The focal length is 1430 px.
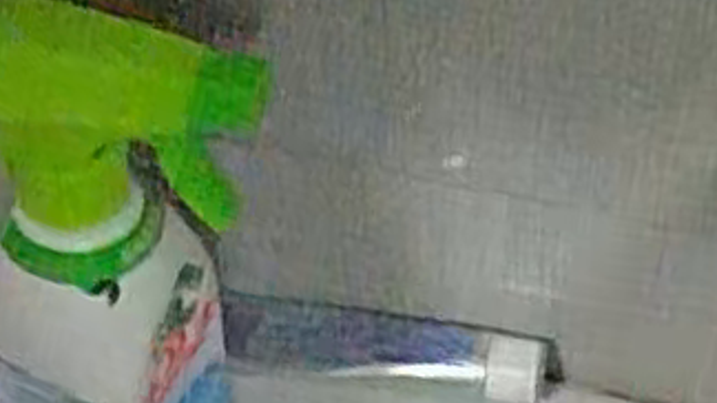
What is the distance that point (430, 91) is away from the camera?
19.22 inches

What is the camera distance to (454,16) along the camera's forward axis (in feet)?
1.488

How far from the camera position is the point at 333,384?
1.838 ft

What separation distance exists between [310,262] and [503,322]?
0.080m

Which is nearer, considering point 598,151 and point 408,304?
point 598,151

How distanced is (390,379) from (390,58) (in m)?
0.139

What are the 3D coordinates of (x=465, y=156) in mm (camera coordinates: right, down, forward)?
(38, -16, 508)

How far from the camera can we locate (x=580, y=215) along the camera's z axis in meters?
0.514

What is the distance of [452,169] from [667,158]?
75mm

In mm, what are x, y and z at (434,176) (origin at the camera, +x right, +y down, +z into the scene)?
(28, -9, 519)

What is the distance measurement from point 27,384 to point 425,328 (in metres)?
0.181

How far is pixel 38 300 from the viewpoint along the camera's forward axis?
1.337 ft

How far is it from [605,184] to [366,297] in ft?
0.388

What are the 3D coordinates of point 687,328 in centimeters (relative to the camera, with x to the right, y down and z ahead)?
(12.2, 4.7, 53.7)

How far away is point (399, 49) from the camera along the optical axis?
47.5 centimetres

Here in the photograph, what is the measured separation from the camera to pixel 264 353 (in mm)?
565

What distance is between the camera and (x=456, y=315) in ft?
1.851

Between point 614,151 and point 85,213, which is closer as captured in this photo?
point 85,213

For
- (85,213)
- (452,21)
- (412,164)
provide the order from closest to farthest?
1. (85,213)
2. (452,21)
3. (412,164)

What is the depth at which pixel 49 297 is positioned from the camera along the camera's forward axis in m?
0.404

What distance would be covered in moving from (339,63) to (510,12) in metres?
0.071

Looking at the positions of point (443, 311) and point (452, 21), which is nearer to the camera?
point (452, 21)

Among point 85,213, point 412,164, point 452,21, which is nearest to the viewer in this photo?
point 85,213
